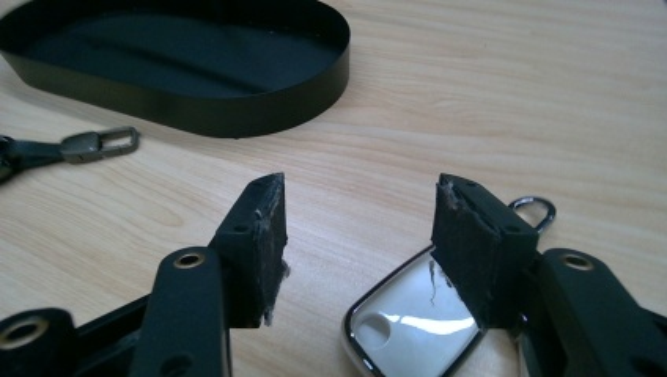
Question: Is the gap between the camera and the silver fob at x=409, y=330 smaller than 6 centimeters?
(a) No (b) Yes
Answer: (a) No

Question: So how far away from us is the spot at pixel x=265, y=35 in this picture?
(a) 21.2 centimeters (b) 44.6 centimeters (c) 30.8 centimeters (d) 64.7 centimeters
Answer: (c) 30.8 centimeters

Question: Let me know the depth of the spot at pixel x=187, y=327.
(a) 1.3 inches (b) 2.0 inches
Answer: (b) 2.0 inches

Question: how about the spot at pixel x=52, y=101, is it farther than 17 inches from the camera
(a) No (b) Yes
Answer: (a) No

